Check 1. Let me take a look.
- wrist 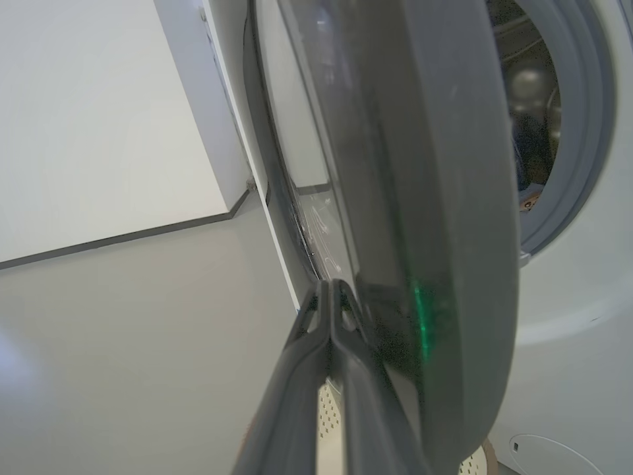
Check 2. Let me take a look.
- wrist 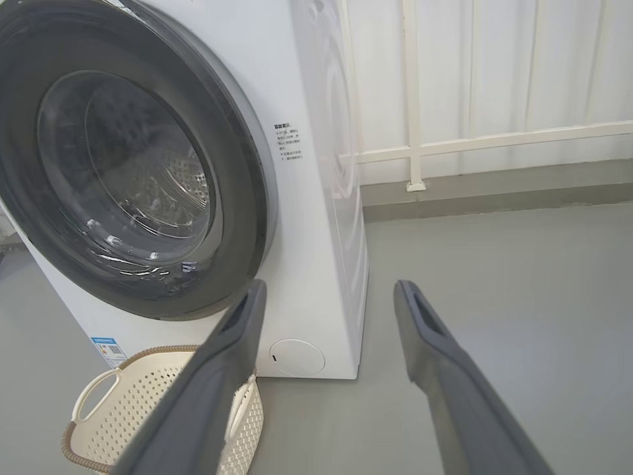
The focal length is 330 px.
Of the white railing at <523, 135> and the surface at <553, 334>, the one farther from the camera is the white railing at <523, 135>.
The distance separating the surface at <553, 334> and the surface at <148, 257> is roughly 74.7cm.
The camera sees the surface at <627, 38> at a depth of 87.2cm.
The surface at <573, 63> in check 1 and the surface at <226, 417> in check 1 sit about 68.3cm from each other.
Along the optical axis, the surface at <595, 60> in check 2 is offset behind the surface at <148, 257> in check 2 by 37.0cm.
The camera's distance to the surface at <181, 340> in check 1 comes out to 82.7cm.
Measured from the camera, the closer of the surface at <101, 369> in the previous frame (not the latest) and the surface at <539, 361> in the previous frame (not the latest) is the surface at <539, 361> in the previous frame (not the latest).
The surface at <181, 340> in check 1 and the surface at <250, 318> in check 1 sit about 18.0cm from each other.
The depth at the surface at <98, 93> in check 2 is 43.7cm.
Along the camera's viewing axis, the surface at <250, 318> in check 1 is 84.8cm out.
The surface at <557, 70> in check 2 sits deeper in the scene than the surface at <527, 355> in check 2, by 36.0cm.
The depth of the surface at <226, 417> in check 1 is 60.1cm.
